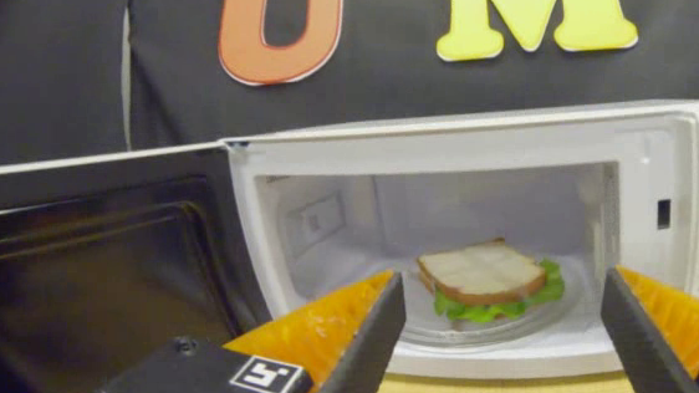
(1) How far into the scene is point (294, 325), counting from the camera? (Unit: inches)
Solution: 4.8 in
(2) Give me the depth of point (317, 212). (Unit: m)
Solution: 0.445 m
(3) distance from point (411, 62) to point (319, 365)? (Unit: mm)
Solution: 648 mm
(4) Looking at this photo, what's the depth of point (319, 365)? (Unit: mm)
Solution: 101 mm
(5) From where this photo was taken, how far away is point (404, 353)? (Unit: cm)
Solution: 31.9 cm
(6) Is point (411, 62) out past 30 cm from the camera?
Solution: yep
